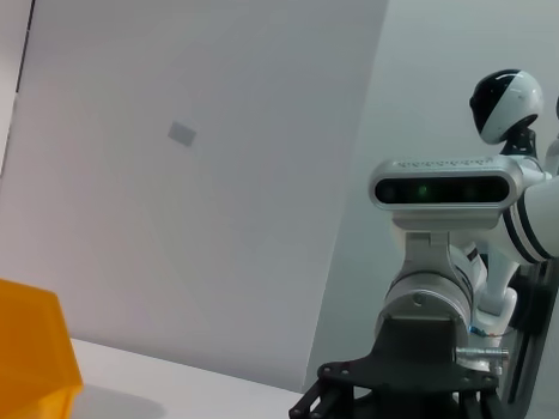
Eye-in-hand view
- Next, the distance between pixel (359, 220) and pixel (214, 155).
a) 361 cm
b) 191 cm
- b
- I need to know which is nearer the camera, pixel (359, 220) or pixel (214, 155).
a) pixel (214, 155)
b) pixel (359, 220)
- a
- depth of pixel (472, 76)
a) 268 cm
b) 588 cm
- a
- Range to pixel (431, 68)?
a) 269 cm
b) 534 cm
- a
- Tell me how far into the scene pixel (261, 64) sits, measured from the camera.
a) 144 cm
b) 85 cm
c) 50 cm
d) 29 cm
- b
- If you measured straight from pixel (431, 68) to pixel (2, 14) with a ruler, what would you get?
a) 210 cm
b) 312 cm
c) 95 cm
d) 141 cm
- a
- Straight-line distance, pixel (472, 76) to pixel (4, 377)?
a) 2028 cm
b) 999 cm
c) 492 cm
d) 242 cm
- d
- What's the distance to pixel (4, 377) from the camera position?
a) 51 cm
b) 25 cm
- a
